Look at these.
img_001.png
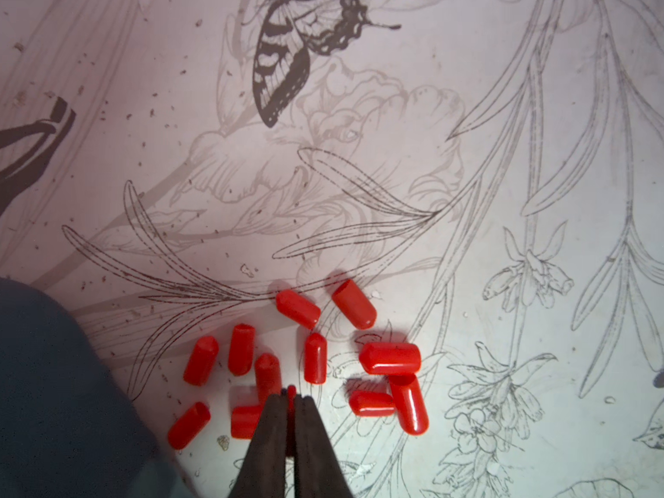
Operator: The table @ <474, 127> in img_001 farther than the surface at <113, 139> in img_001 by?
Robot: 1.1 inches
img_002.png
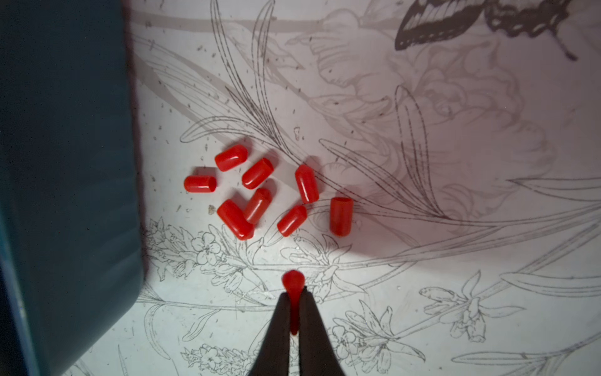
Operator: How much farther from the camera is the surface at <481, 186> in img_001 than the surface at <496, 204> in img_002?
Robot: 1.2 inches
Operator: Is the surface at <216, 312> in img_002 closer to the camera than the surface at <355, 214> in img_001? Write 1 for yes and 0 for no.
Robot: 0
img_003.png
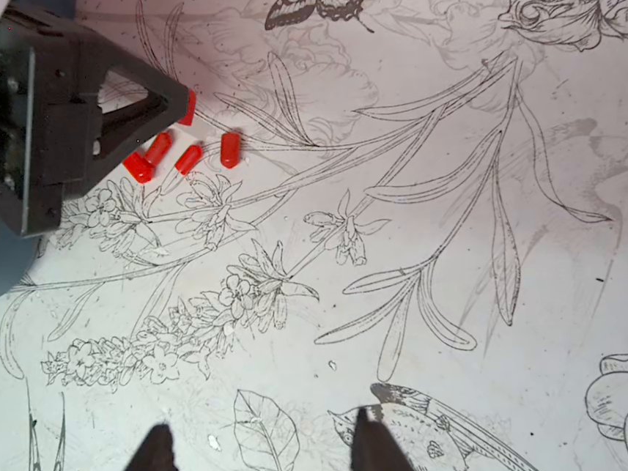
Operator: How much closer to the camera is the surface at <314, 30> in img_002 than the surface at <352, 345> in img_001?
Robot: 0.9 inches
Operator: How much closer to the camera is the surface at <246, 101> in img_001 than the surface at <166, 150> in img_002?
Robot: 0.9 inches
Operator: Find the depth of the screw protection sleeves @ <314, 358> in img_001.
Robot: 4.5 inches
